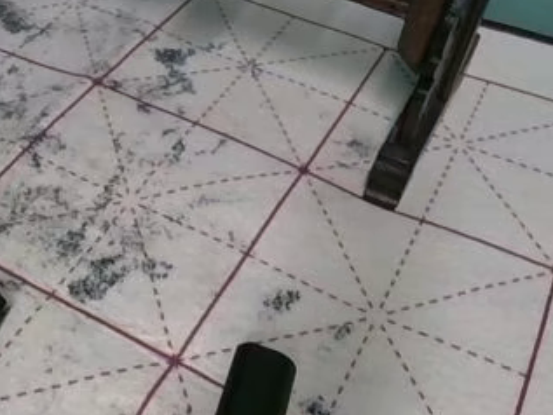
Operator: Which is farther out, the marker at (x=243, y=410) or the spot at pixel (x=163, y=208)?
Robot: My answer is the spot at pixel (x=163, y=208).
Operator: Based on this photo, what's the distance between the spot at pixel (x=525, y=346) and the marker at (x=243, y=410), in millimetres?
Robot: Roughly 102 mm.
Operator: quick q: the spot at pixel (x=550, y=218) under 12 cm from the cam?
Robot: No
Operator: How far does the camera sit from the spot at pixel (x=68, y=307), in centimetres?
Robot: Looks like 22.3 cm.
